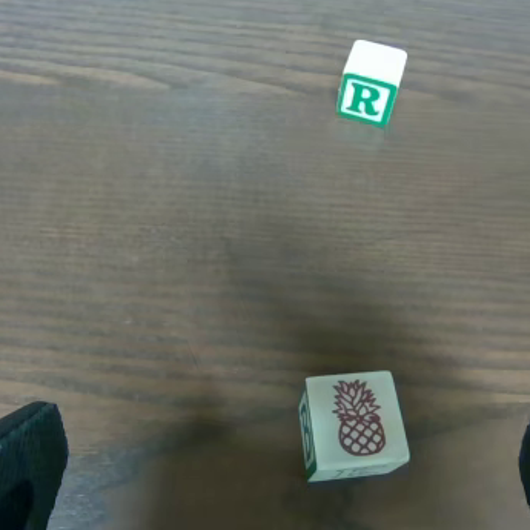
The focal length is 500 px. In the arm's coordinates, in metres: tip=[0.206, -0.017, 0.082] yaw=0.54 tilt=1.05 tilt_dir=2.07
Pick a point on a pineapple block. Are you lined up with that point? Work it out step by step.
Pineapple block: pixel (355, 444)
Going straight down, the gripper lands at: (263, 500)
Gap right in the picture ~ 0.026 m
Gap up in the picture ~ 0.012 m
Picture right, in the arm's axes = (cos(yaw), sin(yaw)) = (cos(0.54), sin(0.54)) = (0.858, 0.514)
Picture up, in the arm's axes = (-sin(yaw), cos(yaw)) = (-0.514, 0.858)
Move = gap right * picture right + gap up * picture up = 0.026 * (0.858, 0.514) + 0.012 * (-0.514, 0.858) = (0.016, 0.024) m
Target = tip + move = (0.206, -0.017) + (0.016, 0.024) = (0.222, 0.007) m
Distance to move = sqrt(0.016**2 + 0.024**2) = 0.029 m
Lined up (within 0.02 m)? 0.029 >= 0.02, so no
